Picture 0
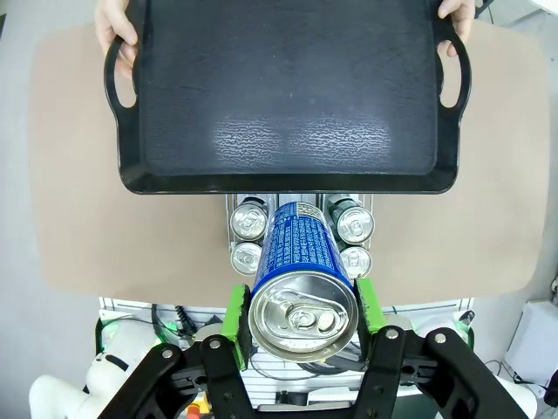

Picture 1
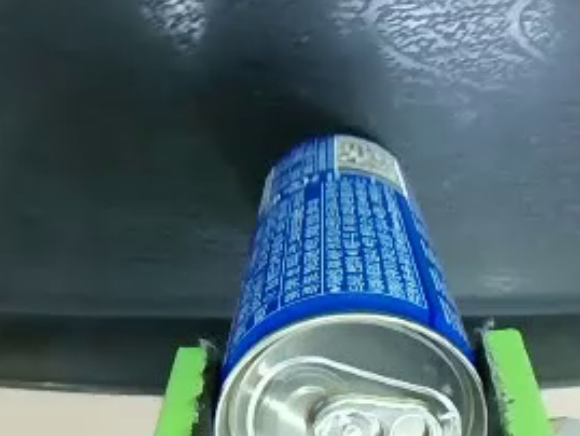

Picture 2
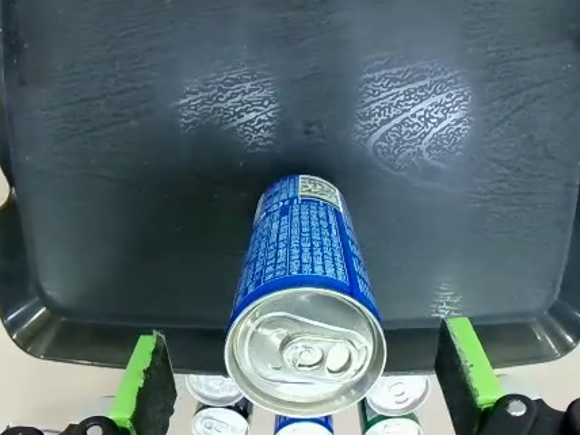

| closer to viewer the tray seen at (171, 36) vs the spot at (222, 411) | tray seen at (171, 36) |
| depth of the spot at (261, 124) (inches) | 13 |
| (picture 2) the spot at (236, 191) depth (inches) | 13 |
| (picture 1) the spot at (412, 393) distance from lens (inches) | 6 |
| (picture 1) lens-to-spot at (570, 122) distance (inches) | 15 |
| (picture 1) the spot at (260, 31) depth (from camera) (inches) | 14 |
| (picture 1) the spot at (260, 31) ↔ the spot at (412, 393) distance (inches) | 9 |
